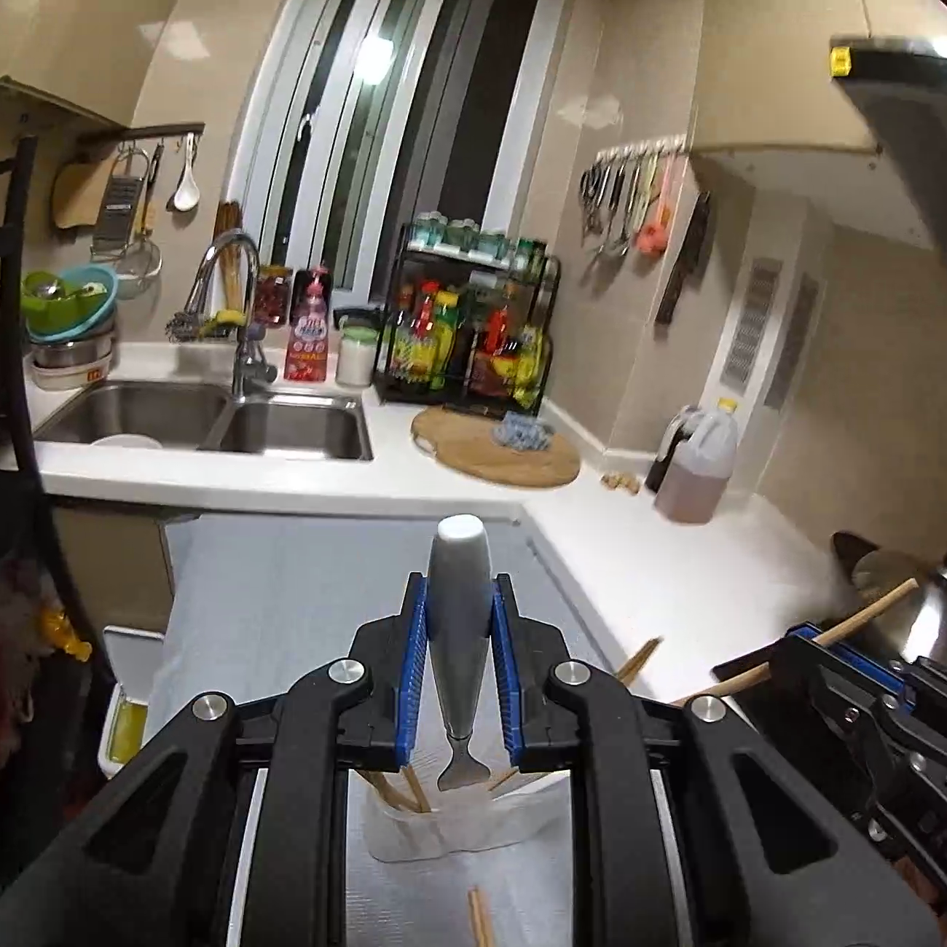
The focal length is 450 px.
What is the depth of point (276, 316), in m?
1.012
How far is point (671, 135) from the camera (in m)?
0.633
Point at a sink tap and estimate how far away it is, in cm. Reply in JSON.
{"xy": [251, 369], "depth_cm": 90.2}
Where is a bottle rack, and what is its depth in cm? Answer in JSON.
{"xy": [446, 264], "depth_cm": 99.4}
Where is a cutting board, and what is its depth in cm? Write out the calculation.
Pixel: (462, 442)
Endpoints: (412, 433), (579, 470)
Apparent span = √((579 − 412)² + (470 − 433)²) = 171 px
True span ≈ 33.7 cm
Distance from the camera = focal length × true span ÷ apparent span = 450 × 33.7 ÷ 171 = 88.7 cm
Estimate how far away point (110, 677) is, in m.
0.648
